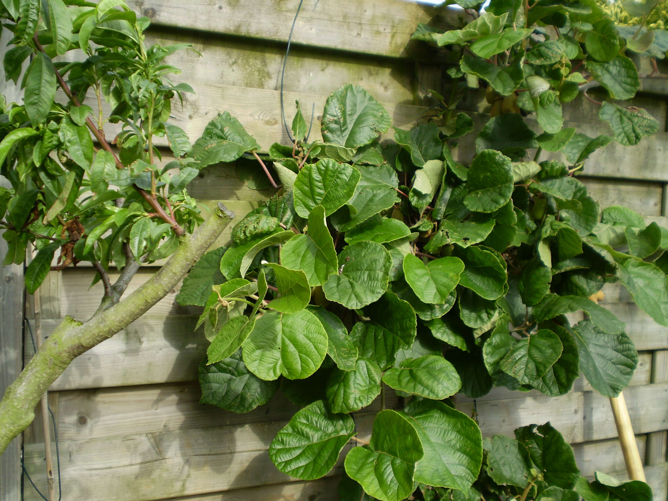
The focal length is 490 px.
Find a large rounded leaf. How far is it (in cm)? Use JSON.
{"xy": [446, 445], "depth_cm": 78.5}
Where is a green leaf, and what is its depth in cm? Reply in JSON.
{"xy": [577, 305], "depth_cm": 87.4}
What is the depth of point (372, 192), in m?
0.867
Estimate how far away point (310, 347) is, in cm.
67.7
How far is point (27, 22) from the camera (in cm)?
53.6
